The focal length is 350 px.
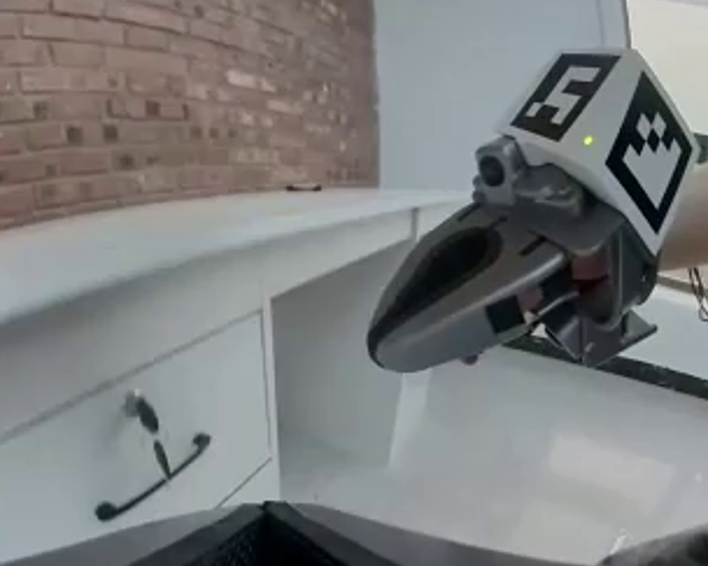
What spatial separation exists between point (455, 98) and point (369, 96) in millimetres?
414

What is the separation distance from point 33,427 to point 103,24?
0.889 meters

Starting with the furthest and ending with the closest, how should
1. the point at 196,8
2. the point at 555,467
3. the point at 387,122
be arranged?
the point at 387,122 → the point at 555,467 → the point at 196,8

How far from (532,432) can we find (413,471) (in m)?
0.512

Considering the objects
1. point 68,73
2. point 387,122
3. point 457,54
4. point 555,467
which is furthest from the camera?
point 387,122

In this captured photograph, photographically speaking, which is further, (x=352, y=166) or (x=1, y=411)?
(x=352, y=166)

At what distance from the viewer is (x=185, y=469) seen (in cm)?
25.9

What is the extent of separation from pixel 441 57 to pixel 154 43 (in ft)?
4.547

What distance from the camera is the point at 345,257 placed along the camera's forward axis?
529 millimetres

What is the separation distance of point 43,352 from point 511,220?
0.906ft

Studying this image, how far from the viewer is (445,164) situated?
1779 mm

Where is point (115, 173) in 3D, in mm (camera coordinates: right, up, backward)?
(-529, 269, -678)

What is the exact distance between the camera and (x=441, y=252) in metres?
0.216

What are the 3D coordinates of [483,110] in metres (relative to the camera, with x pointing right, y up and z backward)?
(0.629, 0.811, -1.636)

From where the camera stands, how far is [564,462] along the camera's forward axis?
40.69 inches

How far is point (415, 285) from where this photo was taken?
8.44 inches

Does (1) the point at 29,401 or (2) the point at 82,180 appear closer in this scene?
(1) the point at 29,401

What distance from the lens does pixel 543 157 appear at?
17.7 centimetres

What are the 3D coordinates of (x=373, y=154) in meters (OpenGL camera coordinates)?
(0.115, 0.664, -1.838)

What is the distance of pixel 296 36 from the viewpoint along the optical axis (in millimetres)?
1185

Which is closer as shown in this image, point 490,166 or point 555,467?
point 490,166

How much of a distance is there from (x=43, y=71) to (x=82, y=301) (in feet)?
2.331

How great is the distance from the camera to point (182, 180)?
85.0cm
